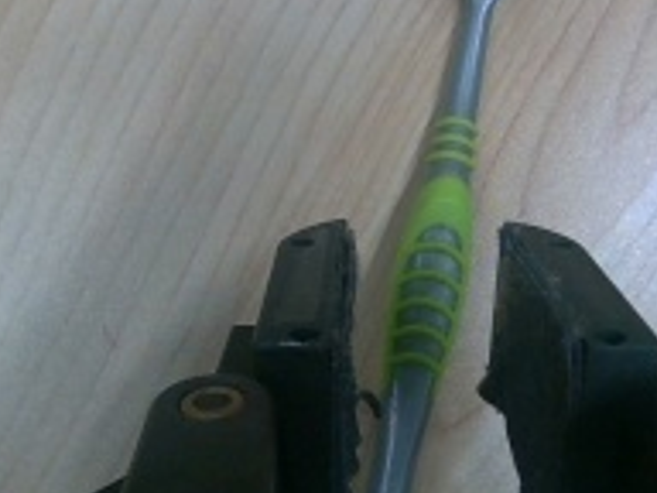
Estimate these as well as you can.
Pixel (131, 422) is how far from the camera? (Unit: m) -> 0.136 meters
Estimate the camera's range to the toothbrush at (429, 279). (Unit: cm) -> 13.0 centimeters
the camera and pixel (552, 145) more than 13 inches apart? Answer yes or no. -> No
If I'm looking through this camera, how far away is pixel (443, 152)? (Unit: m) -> 0.136 meters
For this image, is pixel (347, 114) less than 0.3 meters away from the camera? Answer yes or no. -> Yes
